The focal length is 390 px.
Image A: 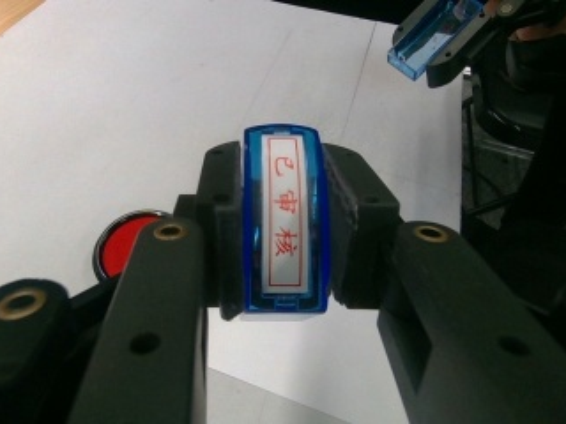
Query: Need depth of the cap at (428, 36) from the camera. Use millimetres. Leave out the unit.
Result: 225
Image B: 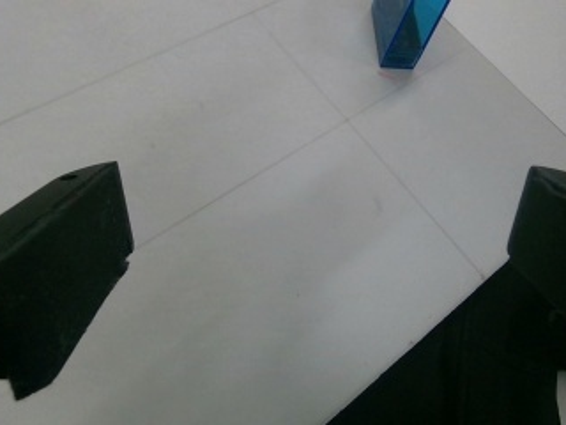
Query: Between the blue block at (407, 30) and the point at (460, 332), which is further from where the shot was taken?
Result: blue block at (407, 30)
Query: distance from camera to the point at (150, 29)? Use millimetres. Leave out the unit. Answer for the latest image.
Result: 218
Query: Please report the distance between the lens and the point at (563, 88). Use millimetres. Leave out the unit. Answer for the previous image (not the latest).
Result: 323
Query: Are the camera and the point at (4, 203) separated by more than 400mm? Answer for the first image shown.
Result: no
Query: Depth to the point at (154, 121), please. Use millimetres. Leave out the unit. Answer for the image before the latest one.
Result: 345
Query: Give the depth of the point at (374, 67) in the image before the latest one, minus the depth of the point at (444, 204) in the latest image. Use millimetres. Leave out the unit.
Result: 230
